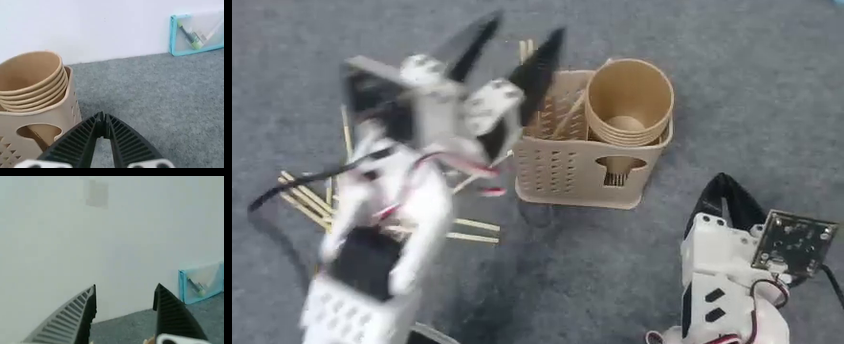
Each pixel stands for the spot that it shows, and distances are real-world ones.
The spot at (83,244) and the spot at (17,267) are 6.3 inches apart.
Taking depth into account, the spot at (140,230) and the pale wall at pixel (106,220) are 4.2 inches apart.
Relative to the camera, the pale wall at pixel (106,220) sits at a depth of 17.9 inches.
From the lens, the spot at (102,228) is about 18.1 inches away.
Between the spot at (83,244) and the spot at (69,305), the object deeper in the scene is the spot at (83,244).
